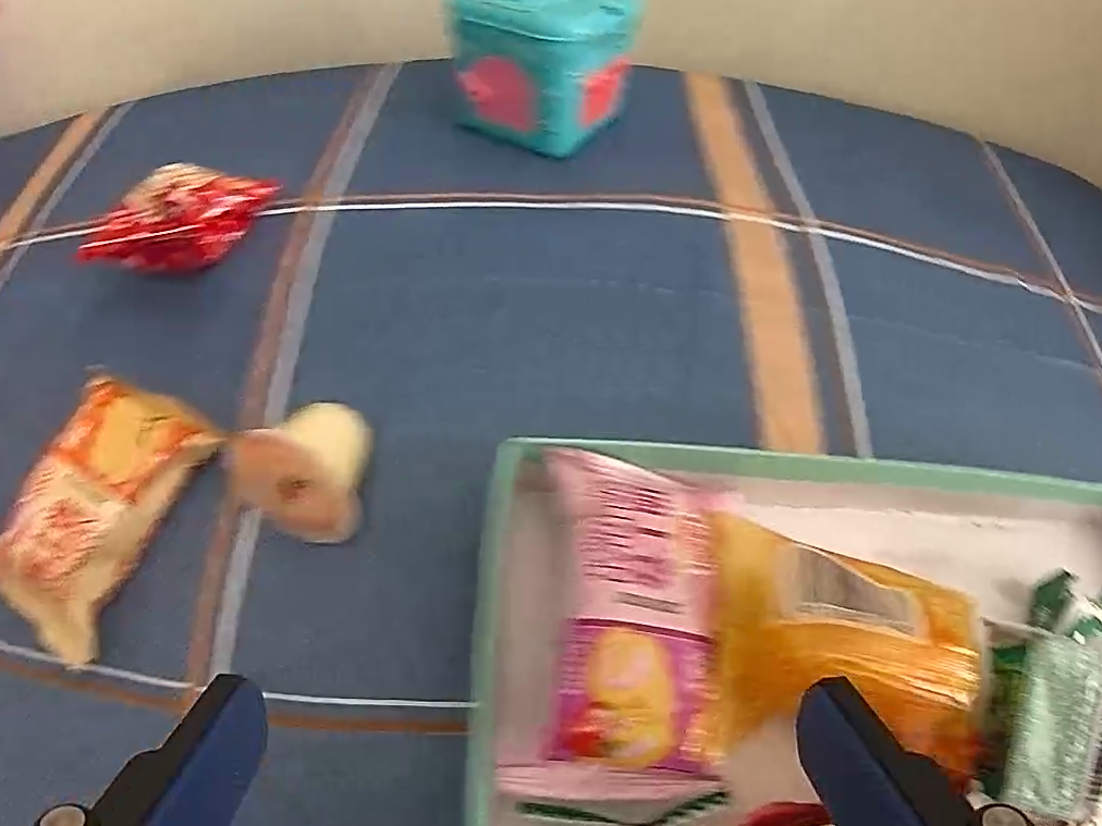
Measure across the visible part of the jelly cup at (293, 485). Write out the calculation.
Physical span: about 4.4 cm
Opposite edges: (286, 533), (306, 405)
Apparent span = sqrt((306 - 286)^2 + (533 - 405)^2) = 130 px
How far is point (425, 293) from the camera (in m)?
0.267
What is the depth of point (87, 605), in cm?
18.8
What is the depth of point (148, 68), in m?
0.368
